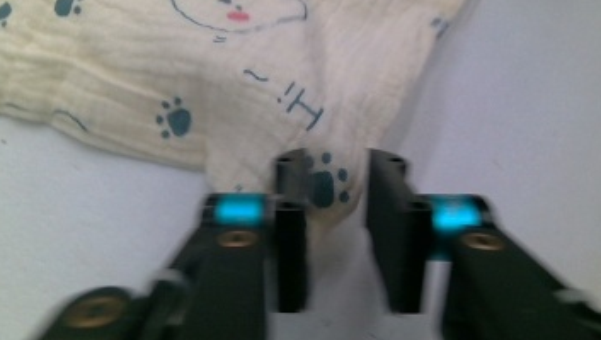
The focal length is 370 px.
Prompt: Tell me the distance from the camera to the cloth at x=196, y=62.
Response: 12.3 cm.

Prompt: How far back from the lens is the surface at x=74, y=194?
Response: 13.7 cm.

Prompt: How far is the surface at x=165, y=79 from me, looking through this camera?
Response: 12.8 cm.

